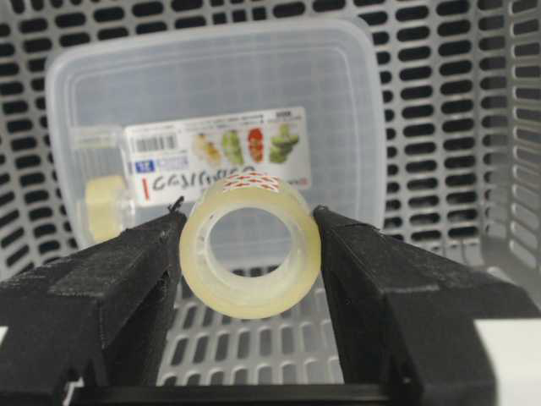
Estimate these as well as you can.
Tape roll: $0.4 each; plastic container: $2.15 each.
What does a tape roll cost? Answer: A tape roll costs $0.4.
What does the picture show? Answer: A black gripper holds a pale yellow roll of tape over a grey slotted basket with a clear plastic container in it.
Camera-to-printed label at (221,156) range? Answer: About 0.341 meters from the camera.
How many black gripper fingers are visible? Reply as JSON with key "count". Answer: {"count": 2}
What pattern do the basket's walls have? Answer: Rows of rounded slots
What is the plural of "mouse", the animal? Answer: Mice
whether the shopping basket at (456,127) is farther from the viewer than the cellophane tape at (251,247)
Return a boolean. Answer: True
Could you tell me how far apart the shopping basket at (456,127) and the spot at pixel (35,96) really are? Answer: ~0.324 meters
